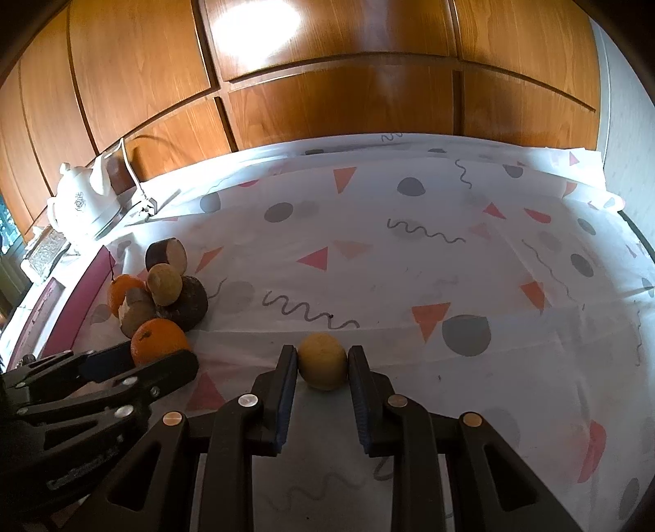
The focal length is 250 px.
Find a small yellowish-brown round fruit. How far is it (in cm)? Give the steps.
Position in the image: (321, 355)
Endpoints: (322, 332), (322, 390)
Apparent size = 390 - 332 = 58 px
Physical size ~ 2.8 cm
Depth = focal length * physical size / apparent size = 250 * 2.8 / 58 = 12.1 cm
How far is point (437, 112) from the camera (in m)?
0.30
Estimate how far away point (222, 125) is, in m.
0.35
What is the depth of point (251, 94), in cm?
31.1
